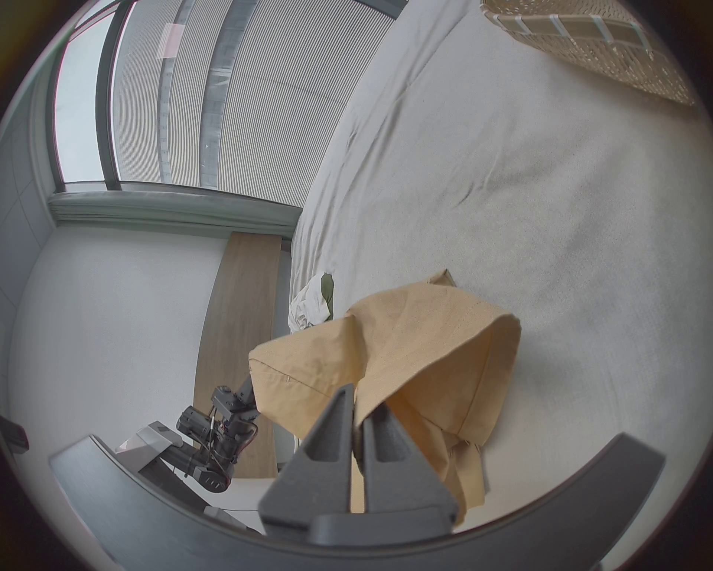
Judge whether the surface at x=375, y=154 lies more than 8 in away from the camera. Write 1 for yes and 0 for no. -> 1
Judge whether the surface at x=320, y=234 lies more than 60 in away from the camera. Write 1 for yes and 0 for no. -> 0
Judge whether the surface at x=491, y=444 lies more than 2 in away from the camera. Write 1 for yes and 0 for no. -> 1
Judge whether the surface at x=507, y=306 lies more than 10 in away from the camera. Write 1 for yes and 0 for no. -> 0
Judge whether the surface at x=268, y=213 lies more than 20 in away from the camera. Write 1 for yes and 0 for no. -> 1
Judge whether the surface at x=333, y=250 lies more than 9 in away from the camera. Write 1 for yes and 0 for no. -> 1
